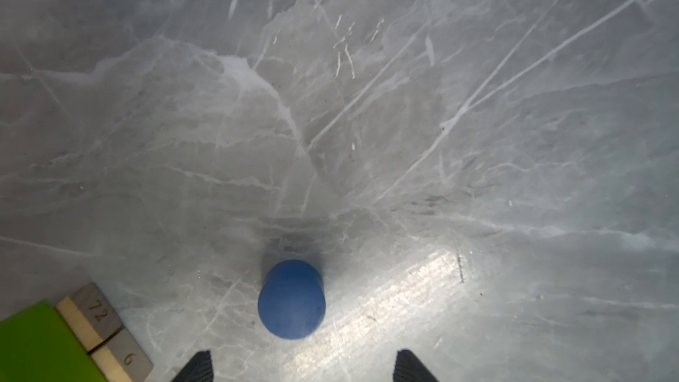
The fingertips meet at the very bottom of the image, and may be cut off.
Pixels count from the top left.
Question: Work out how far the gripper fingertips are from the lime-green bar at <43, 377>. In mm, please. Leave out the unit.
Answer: 101

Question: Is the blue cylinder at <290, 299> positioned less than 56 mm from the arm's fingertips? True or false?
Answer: True.

